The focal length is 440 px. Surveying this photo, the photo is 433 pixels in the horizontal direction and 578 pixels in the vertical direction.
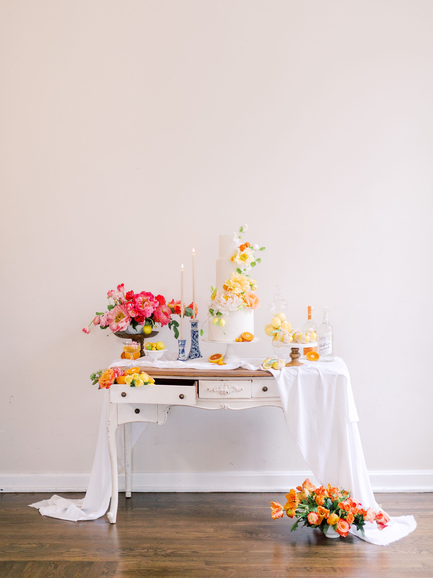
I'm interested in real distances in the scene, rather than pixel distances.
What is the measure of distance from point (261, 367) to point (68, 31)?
2211 mm

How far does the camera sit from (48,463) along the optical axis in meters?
2.61

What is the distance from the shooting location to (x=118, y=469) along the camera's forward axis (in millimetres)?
2574

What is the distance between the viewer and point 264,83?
101 inches

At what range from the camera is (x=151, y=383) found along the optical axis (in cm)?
211

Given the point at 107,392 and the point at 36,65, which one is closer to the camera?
the point at 107,392

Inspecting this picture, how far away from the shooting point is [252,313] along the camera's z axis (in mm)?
2258

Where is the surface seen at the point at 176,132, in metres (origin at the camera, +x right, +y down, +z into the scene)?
(-0.23, -0.92, 2.57)

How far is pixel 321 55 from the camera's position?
2.54 metres

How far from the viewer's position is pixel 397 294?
2.56 m

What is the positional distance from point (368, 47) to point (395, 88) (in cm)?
28

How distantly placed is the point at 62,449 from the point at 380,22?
122 inches

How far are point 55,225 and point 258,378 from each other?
148 centimetres

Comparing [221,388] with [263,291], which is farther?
[263,291]

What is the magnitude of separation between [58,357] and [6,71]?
1.71 meters

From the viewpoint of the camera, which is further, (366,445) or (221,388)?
(366,445)

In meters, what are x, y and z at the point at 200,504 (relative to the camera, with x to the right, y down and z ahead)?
(-0.09, 1.17, 2.40)

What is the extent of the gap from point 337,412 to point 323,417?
0.07 metres

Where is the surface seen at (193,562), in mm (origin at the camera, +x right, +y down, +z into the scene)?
(-96, 1162, 1874)

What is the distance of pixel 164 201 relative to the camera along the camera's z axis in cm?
258

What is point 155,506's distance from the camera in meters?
2.38
